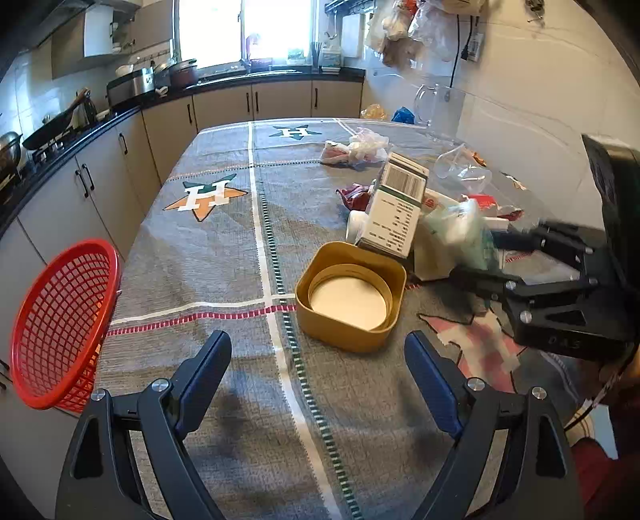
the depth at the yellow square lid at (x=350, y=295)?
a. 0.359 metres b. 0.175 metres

b

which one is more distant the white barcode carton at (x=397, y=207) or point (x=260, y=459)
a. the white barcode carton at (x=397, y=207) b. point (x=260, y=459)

a

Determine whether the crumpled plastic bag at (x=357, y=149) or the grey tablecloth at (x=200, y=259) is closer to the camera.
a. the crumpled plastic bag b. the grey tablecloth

b

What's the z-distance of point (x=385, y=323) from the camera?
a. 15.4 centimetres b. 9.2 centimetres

a

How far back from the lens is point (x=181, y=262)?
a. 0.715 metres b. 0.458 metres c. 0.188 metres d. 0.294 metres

c

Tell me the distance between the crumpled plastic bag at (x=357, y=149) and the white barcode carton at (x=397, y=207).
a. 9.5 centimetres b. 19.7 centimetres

b

